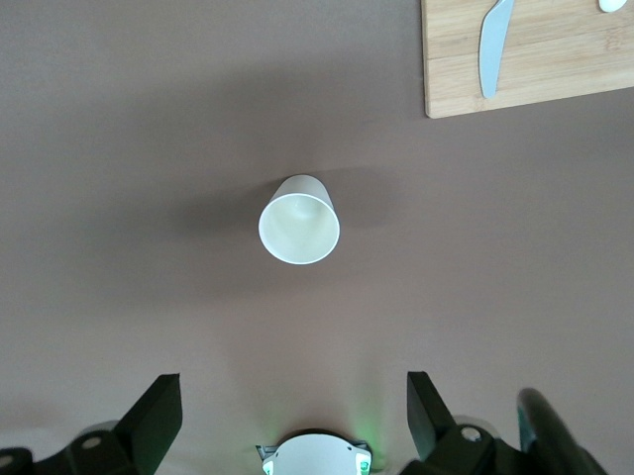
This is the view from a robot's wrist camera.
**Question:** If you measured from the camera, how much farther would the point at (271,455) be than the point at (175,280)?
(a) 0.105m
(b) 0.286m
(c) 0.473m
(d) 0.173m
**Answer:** d

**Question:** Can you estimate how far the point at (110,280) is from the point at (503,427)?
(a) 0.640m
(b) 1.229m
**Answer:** a

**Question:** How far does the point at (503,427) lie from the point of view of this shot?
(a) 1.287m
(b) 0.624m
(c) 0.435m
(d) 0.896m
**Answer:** b

